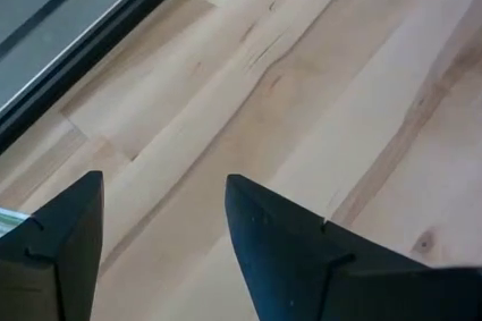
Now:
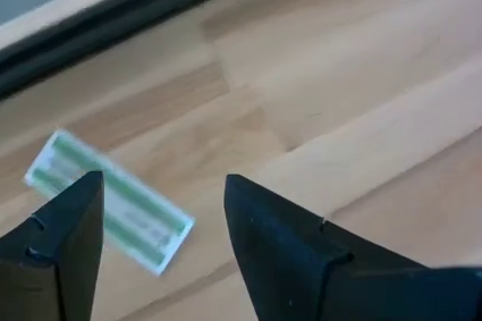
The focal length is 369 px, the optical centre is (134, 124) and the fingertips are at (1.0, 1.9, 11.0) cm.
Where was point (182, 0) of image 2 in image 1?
[46, 101]
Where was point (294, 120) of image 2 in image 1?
[132, 139]
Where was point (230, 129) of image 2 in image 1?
[93, 161]
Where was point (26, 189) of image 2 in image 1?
out of view
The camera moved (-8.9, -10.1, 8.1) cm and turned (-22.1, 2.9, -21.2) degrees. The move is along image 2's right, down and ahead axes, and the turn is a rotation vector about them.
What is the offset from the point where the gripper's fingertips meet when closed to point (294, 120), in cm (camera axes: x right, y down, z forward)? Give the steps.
In image 1: (132, 139)
Lens distortion: small
With the camera's turn undone = (132, 139) rotated by (22.1, -2.9, 21.2) degrees = (135, -11)
Shift in x = 135 - 294 = -159 px
Pixels from centre = 135 - 134 = 1 px
Depth = (focal length * move right - pixels from centre * move ahead) / shift = (369 * (-8.9) - 1 * 8.1) / (-159) = (-3284.1 - 8.1) / (-159) = -3292.2 / (-159) = 20.7 cm
Right of the camera = (x - centre x) * depth / focal length = (294 - 134) * 20.7 / 369 = 9.0 cm
Down from the camera = (y - centre y) * depth / focal length = (120 - 124) * 20.7 / 369 = -0.2 cm
From the fingertips = (right, down, depth) - fingertips = (9.0, -0.2, 20.7) - (1.0, 1.9, 11.0) = (8.0, -2.1, 9.7) cm
Between the fingers? no
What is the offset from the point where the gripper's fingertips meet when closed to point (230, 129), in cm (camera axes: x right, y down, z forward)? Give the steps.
In image 1: (93, 161)
Lens distortion: small
With the camera's turn undone = (93, 161) rotated by (22.1, -2.9, 21.2) degrees = (88, -4)
Shift in x = 88 - 230 = -142 px
Pixels from centre = 88 - 134 = -46 px
Depth = (focal length * move right - pixels from centre * move ahead) / shift = (369 * (-8.9) - (-46) * 8.1) / (-142) = (-3284.1 - (-372.6)) / (-142) = -2911.5 / (-142) = 20.5 cm
Right of the camera = (x - centre x) * depth / focal length = (230 - 134) * 20.5 / 369 = 5.3 cm
Down from the camera = (y - centre y) * depth / focal length = (129 - 124) * 20.5 / 369 = 0.3 cm
From the fingertips = (right, down, depth) - fingertips = (5.3, 0.3, 20.5) - (1.0, 1.9, 11.0) = (4.3, -1.6, 9.5) cm
Between the fingers? no
